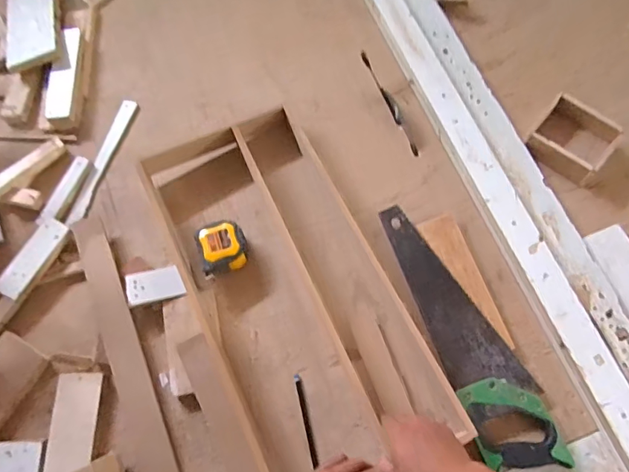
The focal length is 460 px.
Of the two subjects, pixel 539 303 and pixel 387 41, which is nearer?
pixel 539 303

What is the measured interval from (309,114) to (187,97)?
238mm

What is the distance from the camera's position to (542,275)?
66.3 centimetres

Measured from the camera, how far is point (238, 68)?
0.902 m

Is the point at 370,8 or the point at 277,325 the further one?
the point at 370,8

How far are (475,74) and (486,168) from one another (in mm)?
205

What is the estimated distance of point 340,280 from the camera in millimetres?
724

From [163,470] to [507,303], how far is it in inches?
22.13

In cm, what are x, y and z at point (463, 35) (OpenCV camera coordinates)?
(28.6, -38.0, 88.0)

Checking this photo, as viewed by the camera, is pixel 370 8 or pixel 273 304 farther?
pixel 370 8

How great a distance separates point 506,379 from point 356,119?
50.7 cm

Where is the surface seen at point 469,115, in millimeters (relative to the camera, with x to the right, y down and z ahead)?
(269, -205, 784)

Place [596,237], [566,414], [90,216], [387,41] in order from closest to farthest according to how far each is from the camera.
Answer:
[566,414] → [596,237] → [90,216] → [387,41]

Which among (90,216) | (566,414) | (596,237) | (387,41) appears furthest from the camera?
(387,41)

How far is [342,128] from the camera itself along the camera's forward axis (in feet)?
2.739

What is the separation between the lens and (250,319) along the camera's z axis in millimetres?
727

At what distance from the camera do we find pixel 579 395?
627 mm

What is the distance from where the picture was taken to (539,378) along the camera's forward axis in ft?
2.100

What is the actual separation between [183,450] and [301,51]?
0.727 meters

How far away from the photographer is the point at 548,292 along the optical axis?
65.1 centimetres

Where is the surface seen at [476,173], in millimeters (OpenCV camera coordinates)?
(266, -101, 740)

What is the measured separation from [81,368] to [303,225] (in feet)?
1.335

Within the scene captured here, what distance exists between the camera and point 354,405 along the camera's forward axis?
657 millimetres
